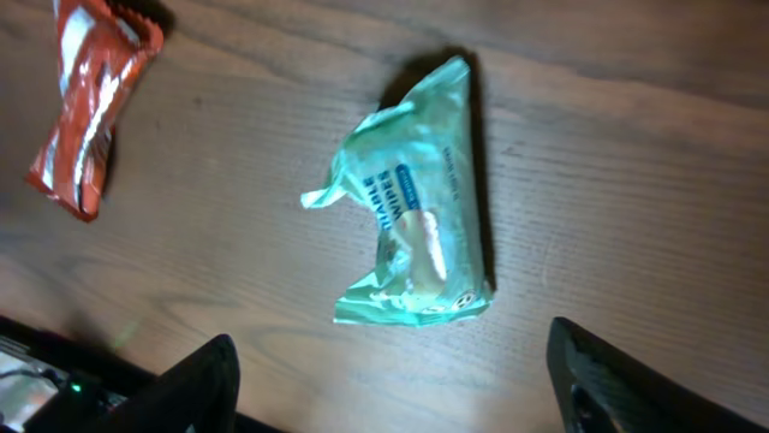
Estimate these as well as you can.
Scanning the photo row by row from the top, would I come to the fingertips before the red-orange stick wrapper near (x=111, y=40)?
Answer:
No.
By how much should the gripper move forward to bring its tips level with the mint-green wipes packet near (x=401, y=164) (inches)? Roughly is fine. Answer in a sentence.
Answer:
In the pointing direction, the distance still to close between the jaws and the mint-green wipes packet near (x=401, y=164) is 3 in.
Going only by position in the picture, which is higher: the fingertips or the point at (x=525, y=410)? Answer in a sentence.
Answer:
The fingertips are higher in the picture.
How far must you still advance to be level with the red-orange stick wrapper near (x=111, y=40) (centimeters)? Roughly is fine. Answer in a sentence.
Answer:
The forward offset of the red-orange stick wrapper near (x=111, y=40) from the gripper's fingertips along the tool axis is 12 cm.
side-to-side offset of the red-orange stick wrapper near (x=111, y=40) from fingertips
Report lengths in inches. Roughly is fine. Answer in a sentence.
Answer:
The lateral offset of the red-orange stick wrapper near (x=111, y=40) from the gripper fingertips is 5 in to the left.
